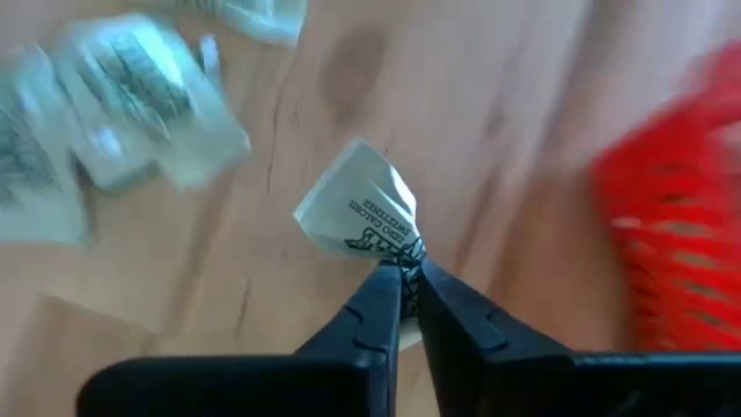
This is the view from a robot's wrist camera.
Compared with the jaws, the crinkled packet seen at (155, 116) is off to the left.
Measured in the wrist cam image, the red basket seen at (667, 191)'s vertical distance from the end effector's aim line is 1 inch up.
Aligning the TCP with the red basket seen at (667, 191) requires a shift to the right.
The gripper, to aim squarely at the crinkled packet seen at (155, 116), must move in the image up.
